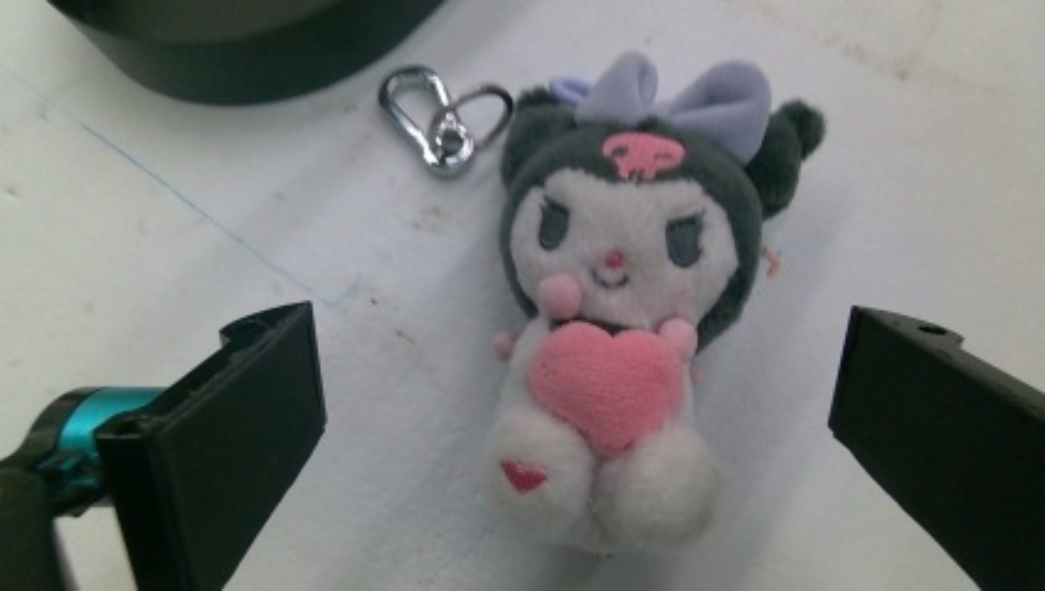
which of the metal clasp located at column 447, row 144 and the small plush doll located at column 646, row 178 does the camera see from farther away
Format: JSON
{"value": "metal clasp"}

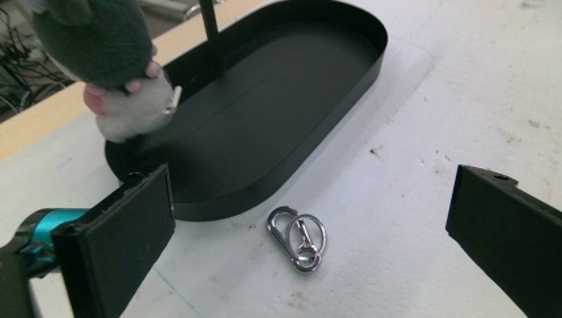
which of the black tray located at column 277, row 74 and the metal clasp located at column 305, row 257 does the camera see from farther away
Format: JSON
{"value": "black tray"}

